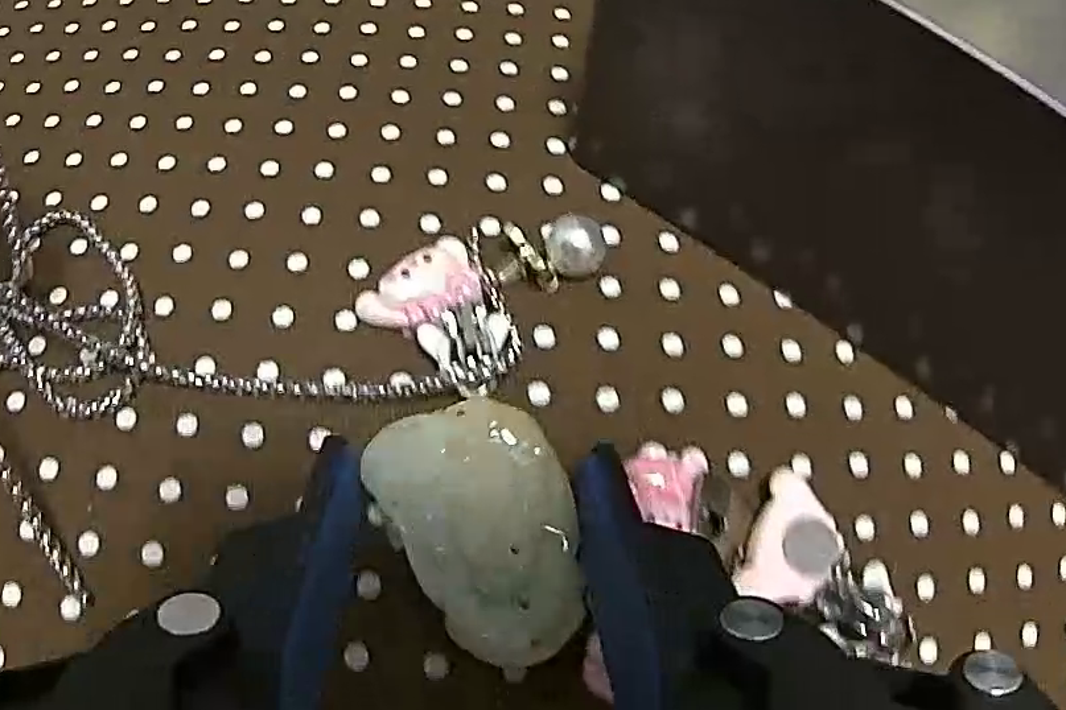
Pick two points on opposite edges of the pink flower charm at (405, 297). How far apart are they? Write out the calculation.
Actual size ≈ 2.3 cm
Opposite edges: (362, 320), (472, 263)
Apparent size = √((472 − 362)² + (320 − 263)²) = 124 px
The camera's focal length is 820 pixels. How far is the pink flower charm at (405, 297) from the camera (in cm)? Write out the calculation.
Depth = focal length × actual size / apparent size = 820 × 2.3 / 124 = 15.2 cm
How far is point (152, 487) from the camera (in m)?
0.127
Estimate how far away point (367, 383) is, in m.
0.140
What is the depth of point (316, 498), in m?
0.102
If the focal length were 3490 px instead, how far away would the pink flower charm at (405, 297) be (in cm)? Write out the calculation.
Depth = focal length × actual size / apparent size = 3490 × 2.3 / 124 = 64.7 cm
